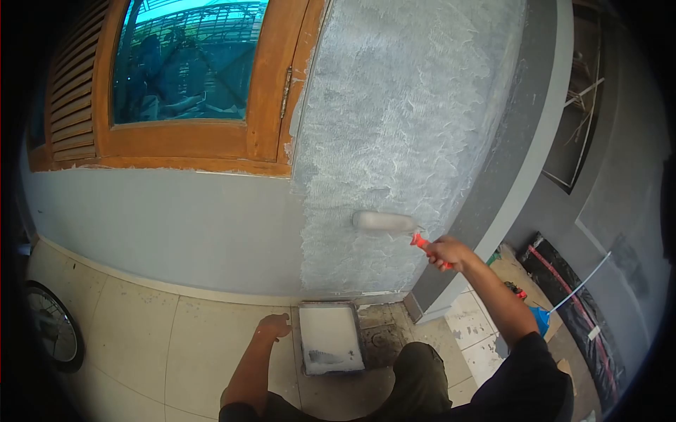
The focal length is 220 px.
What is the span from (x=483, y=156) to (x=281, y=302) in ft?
3.507

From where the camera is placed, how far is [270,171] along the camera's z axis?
58.0cm

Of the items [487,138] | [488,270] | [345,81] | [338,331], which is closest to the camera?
[488,270]

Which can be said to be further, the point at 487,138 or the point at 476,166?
the point at 476,166

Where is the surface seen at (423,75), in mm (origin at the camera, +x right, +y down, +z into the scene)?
(211, -369, 488)

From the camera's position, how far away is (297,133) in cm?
53.5

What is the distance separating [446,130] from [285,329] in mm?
762

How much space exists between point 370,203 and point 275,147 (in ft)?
1.143

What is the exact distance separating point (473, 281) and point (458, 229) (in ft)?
1.552

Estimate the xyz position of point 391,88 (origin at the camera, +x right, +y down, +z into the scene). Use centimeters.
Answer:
(11.6, -31.9, 50.3)

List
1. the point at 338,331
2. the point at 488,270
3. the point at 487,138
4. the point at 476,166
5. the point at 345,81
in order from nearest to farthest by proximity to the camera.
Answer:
the point at 488,270 < the point at 345,81 < the point at 487,138 < the point at 476,166 < the point at 338,331

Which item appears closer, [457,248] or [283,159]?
[457,248]

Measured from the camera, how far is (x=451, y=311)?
1.129 meters

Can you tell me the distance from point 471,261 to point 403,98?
44.6 cm

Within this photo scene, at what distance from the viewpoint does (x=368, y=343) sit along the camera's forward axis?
868 mm

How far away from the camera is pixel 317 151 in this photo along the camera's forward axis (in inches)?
22.53

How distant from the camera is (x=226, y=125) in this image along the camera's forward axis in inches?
18.27

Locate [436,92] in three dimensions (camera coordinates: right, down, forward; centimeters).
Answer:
(25.7, -33.7, 52.3)

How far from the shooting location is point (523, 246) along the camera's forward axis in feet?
6.094

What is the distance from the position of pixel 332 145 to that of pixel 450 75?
414mm

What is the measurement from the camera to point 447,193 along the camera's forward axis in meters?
0.756

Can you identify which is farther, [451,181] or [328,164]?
[451,181]

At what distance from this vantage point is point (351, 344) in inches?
32.49
